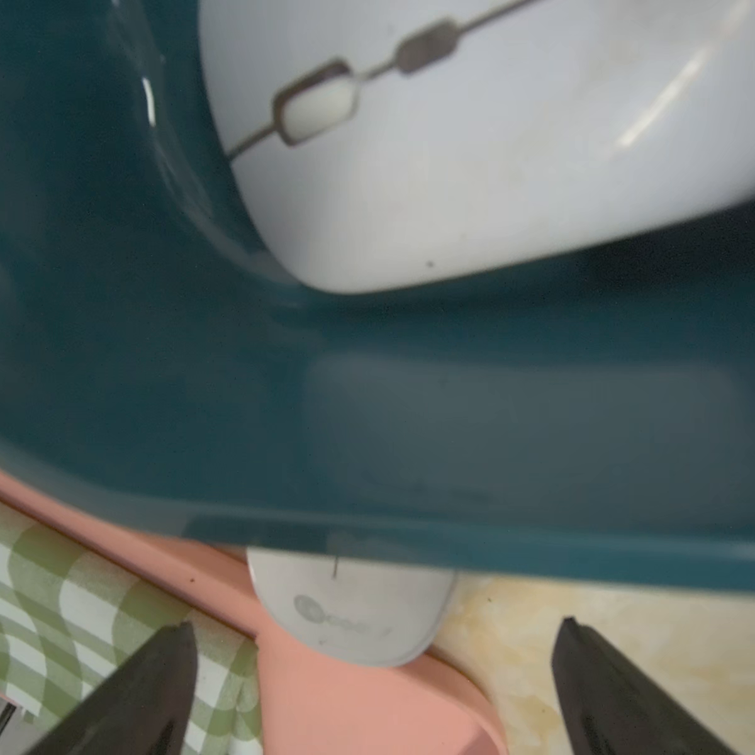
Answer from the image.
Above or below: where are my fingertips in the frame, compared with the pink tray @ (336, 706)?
Above.
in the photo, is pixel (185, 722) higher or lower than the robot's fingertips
Lower.
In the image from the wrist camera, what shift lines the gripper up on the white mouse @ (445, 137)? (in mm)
Right: 12 mm, up: 91 mm.
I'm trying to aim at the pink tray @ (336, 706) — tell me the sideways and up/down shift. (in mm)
Left: 9 mm, down: 97 mm.
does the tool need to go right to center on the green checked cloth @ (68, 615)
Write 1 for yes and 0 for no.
0
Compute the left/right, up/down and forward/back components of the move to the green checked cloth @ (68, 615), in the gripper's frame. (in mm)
Left: 112 mm, down: 55 mm, forward: 46 mm.
